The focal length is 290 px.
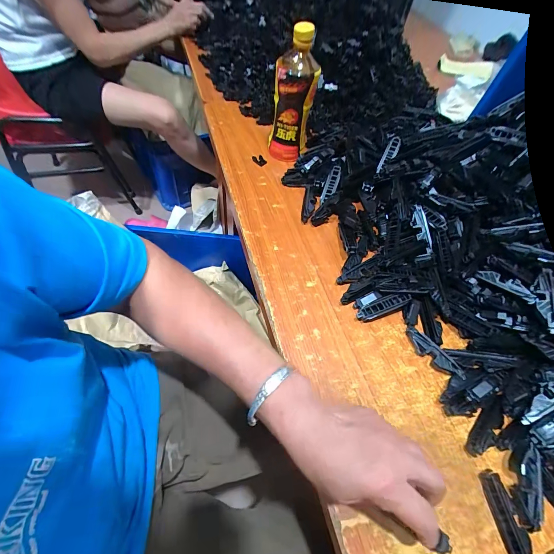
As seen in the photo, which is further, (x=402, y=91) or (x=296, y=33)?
(x=402, y=91)

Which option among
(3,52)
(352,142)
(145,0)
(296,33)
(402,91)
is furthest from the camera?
(145,0)

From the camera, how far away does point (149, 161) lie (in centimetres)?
113.1

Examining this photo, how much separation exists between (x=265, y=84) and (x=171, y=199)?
2.604 feet

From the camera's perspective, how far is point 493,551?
27.0 centimetres

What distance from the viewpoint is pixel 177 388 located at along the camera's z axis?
0.386 metres

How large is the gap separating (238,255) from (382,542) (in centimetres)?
72.6

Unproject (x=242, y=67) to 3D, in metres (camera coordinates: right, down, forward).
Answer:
(-0.084, -0.515, 0.715)

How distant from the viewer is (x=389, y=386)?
13.59 inches

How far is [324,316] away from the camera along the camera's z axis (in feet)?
1.266

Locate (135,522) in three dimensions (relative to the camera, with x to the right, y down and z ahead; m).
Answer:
(-0.151, 0.263, 0.312)

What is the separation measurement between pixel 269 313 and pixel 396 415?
0.189m

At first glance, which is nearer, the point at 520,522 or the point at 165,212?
the point at 520,522

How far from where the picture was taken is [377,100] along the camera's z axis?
0.635 meters

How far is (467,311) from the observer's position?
1.264ft

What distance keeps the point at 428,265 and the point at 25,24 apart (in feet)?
3.572

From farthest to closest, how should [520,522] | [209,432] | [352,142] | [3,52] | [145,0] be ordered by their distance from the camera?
[145,0] > [3,52] > [352,142] > [209,432] > [520,522]

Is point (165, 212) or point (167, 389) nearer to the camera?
point (167, 389)

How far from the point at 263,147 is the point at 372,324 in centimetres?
39.2

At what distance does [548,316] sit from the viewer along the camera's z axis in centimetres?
33.7

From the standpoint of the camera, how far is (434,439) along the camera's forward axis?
1.044ft

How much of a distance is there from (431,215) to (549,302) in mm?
182

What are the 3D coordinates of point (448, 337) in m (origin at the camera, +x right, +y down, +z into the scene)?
(0.231, 0.082, 0.392)
